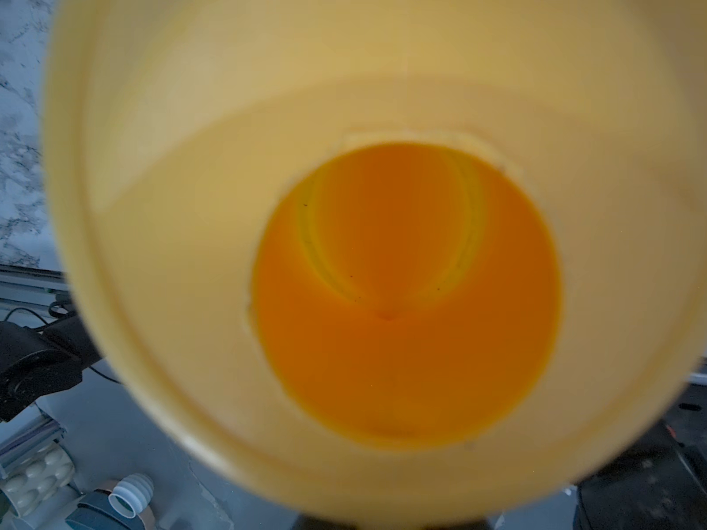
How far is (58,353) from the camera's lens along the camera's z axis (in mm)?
363

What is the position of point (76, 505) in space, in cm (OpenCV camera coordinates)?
(-53.4, 43.5, 62.8)

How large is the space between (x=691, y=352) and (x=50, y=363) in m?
0.512

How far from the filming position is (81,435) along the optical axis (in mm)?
561

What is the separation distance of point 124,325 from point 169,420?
0.064ft

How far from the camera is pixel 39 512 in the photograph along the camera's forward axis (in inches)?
24.08

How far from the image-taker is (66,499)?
63.5cm

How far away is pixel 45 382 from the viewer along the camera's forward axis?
355 mm

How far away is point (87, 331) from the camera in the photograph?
1.307 ft

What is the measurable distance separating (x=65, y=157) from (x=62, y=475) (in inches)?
31.52

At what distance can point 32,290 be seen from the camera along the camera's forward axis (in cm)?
46.9

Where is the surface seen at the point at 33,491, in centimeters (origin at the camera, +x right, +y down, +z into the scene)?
(-55.5, 36.9, 57.2)

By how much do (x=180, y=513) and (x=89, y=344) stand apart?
0.366 meters

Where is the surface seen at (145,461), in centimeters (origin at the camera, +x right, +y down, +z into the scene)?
(-34.8, 30.9, 53.4)

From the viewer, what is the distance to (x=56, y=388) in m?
0.369

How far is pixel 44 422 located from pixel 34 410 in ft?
0.082

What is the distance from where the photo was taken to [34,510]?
1.990 feet
